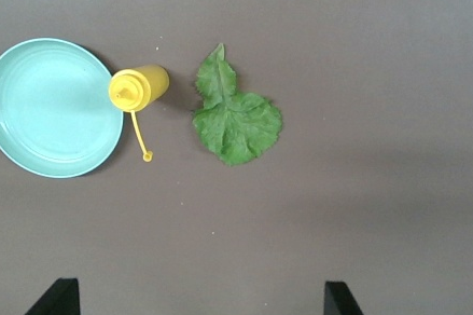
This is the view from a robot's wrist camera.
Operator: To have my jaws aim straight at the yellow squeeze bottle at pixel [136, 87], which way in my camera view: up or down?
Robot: Up, in its own frame.
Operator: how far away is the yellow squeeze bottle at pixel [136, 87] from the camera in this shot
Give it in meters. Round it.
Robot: Somewhere near 0.45 m.
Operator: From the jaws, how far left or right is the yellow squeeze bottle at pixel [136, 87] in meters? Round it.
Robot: For the yellow squeeze bottle at pixel [136, 87]: 0.09 m to the left.
